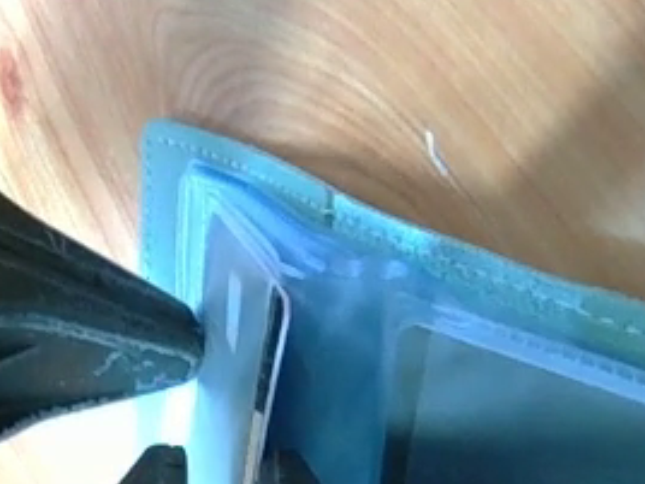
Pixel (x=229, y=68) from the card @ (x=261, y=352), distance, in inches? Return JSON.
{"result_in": 2.0}
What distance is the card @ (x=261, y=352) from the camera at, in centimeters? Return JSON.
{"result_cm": 15.8}
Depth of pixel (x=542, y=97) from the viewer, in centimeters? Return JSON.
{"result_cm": 13.3}
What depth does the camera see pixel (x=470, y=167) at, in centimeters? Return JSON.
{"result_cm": 14.2}
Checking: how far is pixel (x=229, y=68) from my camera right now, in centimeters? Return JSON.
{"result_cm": 17.6}
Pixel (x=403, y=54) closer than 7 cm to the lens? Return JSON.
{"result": false}
